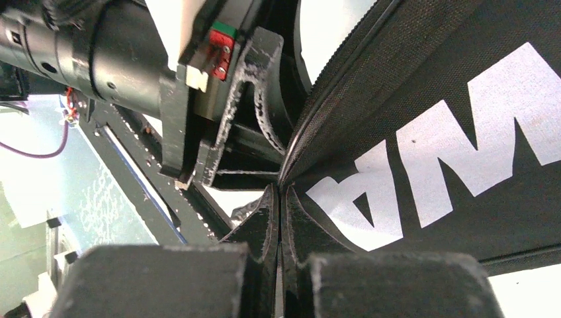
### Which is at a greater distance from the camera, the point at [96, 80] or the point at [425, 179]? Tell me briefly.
Farther: the point at [425, 179]

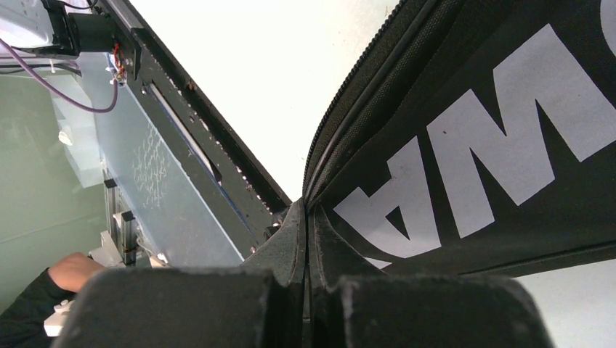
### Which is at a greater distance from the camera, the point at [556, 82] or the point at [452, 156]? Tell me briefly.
Farther: the point at [452, 156]

